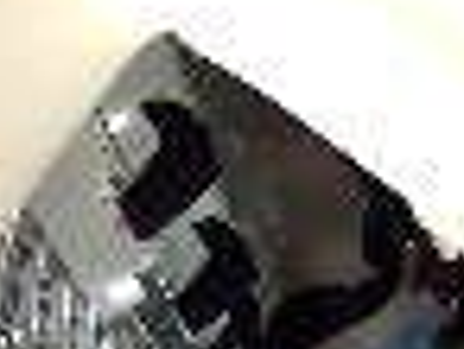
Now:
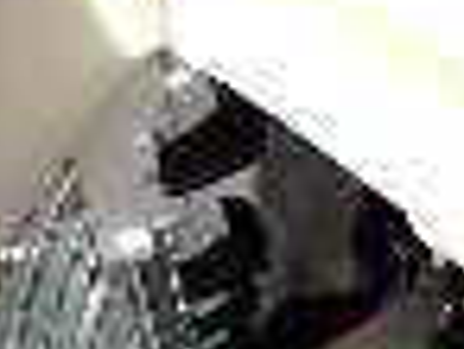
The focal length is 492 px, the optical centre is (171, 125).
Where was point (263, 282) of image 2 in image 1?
[257, 290]
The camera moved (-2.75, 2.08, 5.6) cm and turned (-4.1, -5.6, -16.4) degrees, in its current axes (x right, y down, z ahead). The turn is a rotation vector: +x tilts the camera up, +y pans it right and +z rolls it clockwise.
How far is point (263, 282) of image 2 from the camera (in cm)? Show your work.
Match in image 1: (257, 290)
Lens distortion: too large to triangulate
Depth by eye ≈ 428.7 cm
